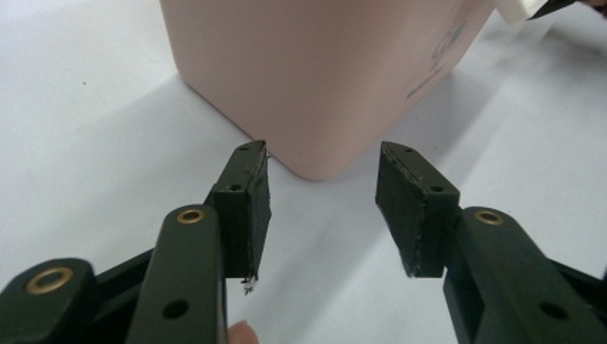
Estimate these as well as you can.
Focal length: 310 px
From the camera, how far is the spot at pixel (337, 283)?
0.156 m.

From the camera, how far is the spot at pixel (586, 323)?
0.047 m.

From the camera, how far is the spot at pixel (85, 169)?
0.173 m.

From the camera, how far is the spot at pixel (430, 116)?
0.244 m.

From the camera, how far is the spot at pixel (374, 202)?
0.189 m.

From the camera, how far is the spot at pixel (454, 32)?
0.181 m.

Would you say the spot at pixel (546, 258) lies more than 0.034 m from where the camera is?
Yes.

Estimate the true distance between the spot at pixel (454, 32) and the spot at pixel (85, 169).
0.227 m.

